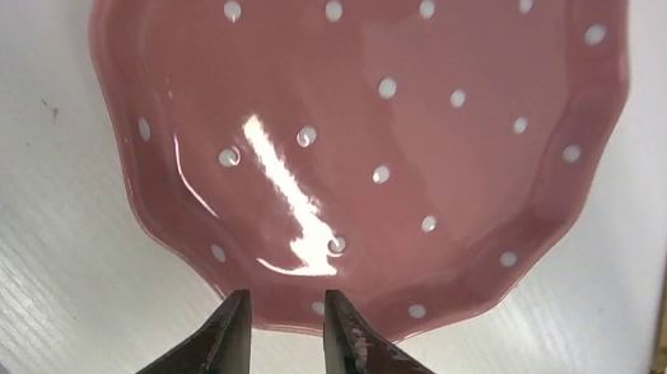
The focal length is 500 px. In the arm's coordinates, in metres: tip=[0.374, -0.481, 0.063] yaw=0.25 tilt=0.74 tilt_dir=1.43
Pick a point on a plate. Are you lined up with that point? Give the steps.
Plate: pixel (368, 115)
Spot straight below the gripper: (254, 270)
Error right in the image ≈ 0.043 m
Error up in the image ≈ 0.055 m
Image right, in the arm's axes = (cos(yaw), sin(yaw)) = (cos(0.25), sin(0.25)) = (0.969, 0.247)
Image up, in the arm's axes = (-sin(yaw), cos(yaw)) = (-0.247, 0.969)
Move = error right * image right + error up * image up = 0.043 * (0.969, 0.247) + 0.055 * (-0.247, 0.969) = (0.028, 0.064) m
Goal = tip + move = (0.374, -0.481) + (0.028, 0.064) = (0.402, -0.417) m
Distance to move = sqrt(0.028^2 + 0.064^2) = 0.070 m
Lined up (within 0.02 m)? 0.070 >= 0.02, so no
